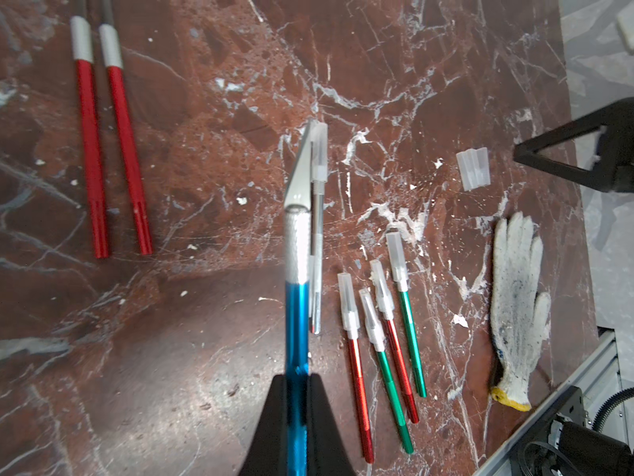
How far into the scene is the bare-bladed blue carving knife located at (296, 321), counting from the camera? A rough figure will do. 8 centimeters.
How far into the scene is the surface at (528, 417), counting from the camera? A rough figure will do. 37 centimeters.
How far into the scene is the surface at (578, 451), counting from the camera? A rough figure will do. 35 centimeters.
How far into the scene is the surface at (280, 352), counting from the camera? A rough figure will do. 18 centimeters.
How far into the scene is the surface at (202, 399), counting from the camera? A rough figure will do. 15 centimeters.
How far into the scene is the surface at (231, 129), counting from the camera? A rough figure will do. 17 centimeters.
